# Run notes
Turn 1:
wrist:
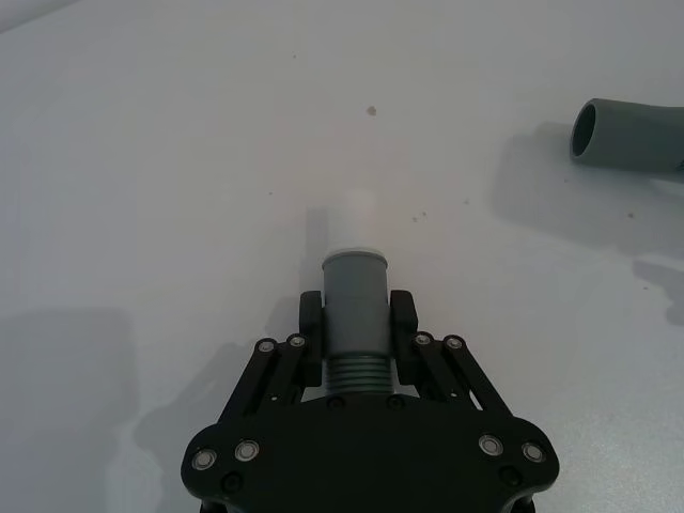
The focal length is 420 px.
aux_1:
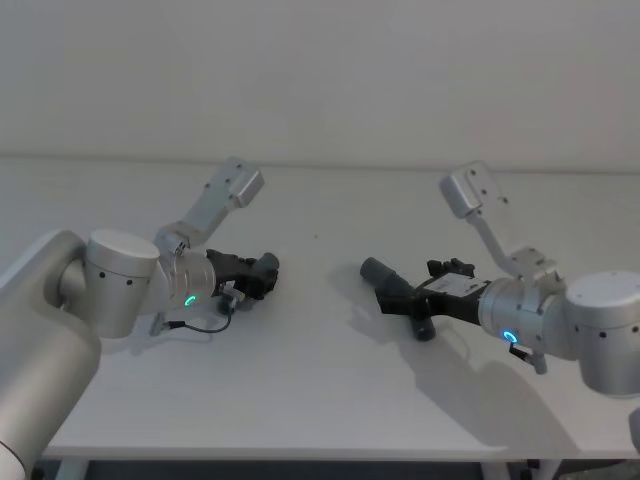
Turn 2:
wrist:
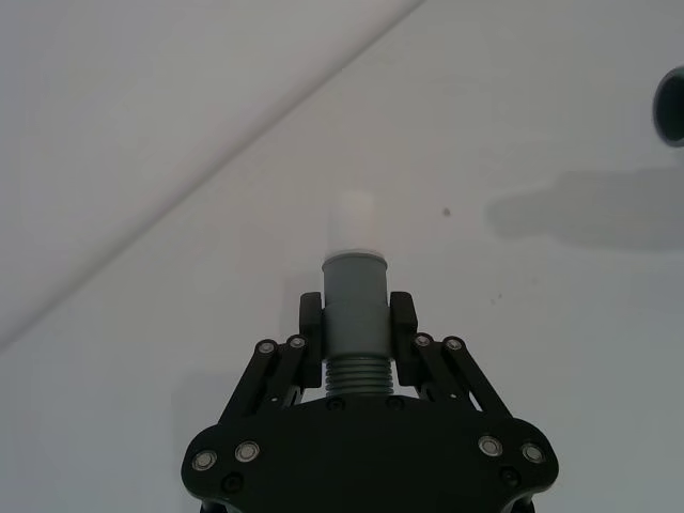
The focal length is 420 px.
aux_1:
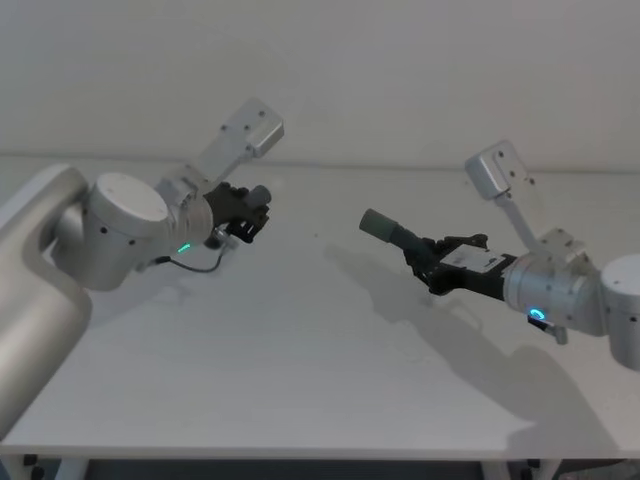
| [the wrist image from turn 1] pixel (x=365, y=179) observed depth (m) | 0.20 |
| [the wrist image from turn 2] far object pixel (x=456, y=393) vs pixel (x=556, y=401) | pixel (x=556, y=401) |
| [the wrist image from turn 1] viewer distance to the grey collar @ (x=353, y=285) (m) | 0.16 |
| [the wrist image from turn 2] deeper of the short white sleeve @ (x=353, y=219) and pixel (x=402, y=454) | short white sleeve @ (x=353, y=219) |
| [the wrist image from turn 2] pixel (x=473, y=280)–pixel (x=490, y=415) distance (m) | 0.13 |
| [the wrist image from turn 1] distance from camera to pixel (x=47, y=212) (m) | 0.18 |
